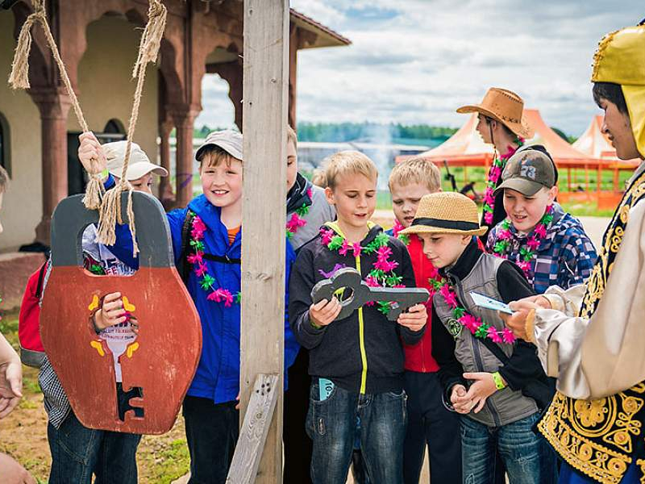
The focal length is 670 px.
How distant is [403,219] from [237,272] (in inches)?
37.8

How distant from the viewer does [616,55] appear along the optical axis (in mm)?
1667

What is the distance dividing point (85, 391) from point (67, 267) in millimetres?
408

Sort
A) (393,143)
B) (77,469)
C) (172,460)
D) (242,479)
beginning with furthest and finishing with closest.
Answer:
(393,143)
(172,460)
(77,469)
(242,479)

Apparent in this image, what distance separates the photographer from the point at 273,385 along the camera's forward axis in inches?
83.1

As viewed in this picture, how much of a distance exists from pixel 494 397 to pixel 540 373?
18cm

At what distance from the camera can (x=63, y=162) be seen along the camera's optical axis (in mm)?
8253

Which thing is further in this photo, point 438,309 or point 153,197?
point 438,309

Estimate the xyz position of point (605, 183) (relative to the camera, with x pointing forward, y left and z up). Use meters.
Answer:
(37.07, -15.31, 3.16)

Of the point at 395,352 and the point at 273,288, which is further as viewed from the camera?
the point at 395,352

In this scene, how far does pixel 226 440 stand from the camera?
8.44 feet

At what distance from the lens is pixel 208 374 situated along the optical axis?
2.48m

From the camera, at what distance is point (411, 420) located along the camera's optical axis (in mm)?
2803

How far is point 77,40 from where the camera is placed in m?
7.96

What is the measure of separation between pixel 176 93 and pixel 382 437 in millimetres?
8201

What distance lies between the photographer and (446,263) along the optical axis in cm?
253

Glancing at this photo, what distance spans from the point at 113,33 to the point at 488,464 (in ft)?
36.2

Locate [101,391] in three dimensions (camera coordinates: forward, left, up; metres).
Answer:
(2.13, 0.70, -0.48)

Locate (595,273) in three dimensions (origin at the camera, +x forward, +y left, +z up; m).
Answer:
(1.76, -0.70, -0.08)

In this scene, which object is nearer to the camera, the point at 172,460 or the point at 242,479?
the point at 242,479

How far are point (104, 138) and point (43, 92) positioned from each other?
12.9 feet

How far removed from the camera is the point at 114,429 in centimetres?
216

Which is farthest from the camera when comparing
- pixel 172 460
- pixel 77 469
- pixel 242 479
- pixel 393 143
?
pixel 393 143
